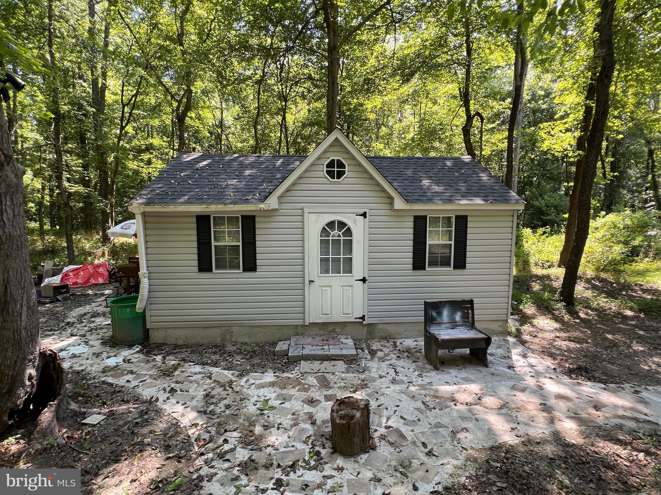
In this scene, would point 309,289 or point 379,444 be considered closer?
point 379,444

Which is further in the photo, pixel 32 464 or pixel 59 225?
pixel 59 225

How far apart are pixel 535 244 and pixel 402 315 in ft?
38.7

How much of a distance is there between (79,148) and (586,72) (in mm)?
20726

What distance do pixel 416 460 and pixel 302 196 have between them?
16.7 ft

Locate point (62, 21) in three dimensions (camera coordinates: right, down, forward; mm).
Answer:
(-10345, -8726, 11812)

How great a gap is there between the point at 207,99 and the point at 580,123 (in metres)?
18.8

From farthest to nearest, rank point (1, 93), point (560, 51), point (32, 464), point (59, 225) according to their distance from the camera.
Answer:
point (59, 225) → point (560, 51) → point (1, 93) → point (32, 464)

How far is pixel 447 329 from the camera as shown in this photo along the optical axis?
6.23 meters

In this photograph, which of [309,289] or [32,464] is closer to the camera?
[32,464]

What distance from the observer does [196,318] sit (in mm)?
6789

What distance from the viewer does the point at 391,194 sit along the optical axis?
6.75 m

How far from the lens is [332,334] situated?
7.01m

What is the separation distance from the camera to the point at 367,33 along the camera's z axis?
12.9 metres

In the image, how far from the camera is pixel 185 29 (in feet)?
50.0

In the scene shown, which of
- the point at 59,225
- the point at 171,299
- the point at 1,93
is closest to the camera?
the point at 1,93

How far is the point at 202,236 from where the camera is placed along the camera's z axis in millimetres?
6652

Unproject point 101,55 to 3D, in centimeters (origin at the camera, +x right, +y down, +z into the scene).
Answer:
(-956, -802, 1276)

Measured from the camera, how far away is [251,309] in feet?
22.6

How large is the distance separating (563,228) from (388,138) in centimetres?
1231

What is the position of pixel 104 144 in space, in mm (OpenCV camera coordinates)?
(-11041, -5059, 14969)

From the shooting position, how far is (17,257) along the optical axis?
3609 millimetres

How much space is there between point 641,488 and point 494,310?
183 inches
